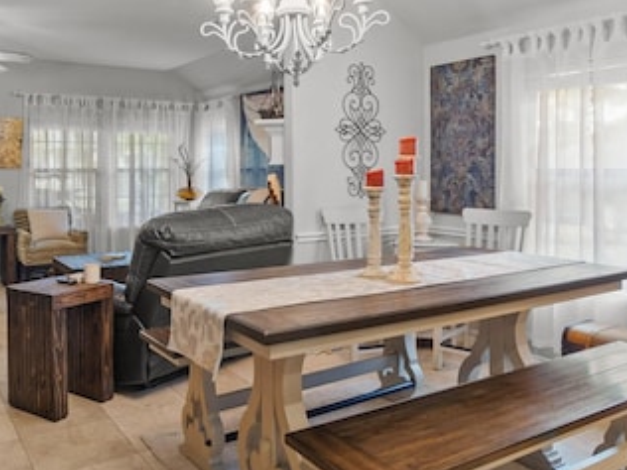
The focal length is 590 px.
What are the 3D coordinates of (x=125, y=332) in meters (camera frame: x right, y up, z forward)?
(-1.05, -0.53, 3.27)

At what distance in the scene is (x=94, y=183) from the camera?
6.57 metres

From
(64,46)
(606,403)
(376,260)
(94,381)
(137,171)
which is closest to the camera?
(606,403)

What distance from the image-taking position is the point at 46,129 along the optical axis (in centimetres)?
626

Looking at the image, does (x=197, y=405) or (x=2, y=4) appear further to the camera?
(x=2, y=4)

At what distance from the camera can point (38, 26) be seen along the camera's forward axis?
4.74 meters

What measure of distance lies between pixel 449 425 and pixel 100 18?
162 inches

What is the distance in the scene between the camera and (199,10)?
436 centimetres

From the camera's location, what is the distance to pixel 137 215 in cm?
687

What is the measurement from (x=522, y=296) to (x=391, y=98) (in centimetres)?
255

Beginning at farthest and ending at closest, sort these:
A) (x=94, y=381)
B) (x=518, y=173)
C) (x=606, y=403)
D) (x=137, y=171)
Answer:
(x=137, y=171) > (x=518, y=173) > (x=94, y=381) > (x=606, y=403)

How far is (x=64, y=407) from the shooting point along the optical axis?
3016 millimetres

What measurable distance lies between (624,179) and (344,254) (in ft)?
5.76

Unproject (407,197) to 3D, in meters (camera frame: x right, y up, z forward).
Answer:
(0.35, 0.15, 2.26)

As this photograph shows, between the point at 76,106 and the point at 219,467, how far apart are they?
511 cm

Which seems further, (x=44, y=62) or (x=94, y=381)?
(x=44, y=62)

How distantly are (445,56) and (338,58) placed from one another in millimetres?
862

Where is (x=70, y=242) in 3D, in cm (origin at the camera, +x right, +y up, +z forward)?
(-256, -7, 603)

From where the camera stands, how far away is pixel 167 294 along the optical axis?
2208 millimetres

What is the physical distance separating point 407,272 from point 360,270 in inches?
11.0

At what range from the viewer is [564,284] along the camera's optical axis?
246 centimetres

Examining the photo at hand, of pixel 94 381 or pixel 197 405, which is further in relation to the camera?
pixel 94 381

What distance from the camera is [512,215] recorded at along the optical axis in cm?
364
